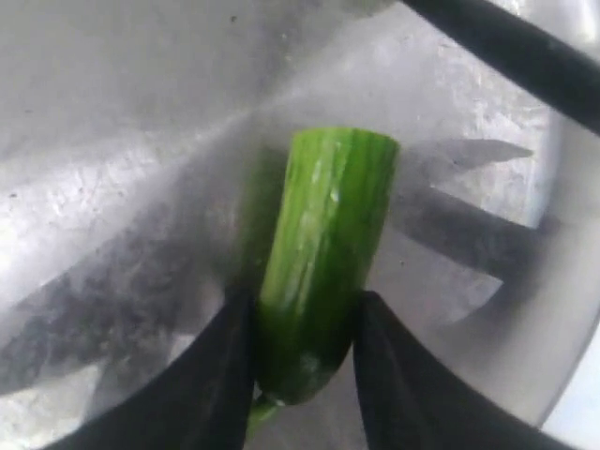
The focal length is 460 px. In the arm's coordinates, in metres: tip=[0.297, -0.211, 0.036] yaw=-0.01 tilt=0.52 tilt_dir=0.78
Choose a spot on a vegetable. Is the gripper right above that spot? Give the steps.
Vegetable: pixel (323, 262)
Spot straight below the gripper: (304, 327)
Offset right in the picture ≈ -0.004 m
Offset up in the picture ≈ 0.020 m
Picture right, in the arm's axes = (cos(yaw), sin(yaw)) = (cos(-0.01), sin(-0.01)) = (1.000, -0.010)
Picture up, in the arm's axes = (-sin(yaw), cos(yaw)) = (0.010, 1.000)
Move = offset right × picture right + offset up × picture up = -0.004 × (1.000, -0.010) + 0.020 × (0.010, 1.000) = (-0.004, 0.020) m
Target = tip + move = (0.297, -0.211) + (-0.004, 0.020) = (0.293, -0.191) m
Distance to move = √((-0.004)² + 0.020²) = 0.02040 m
Lined up (within 0.02 m)? 0.02040 ≥ 0.02, so no
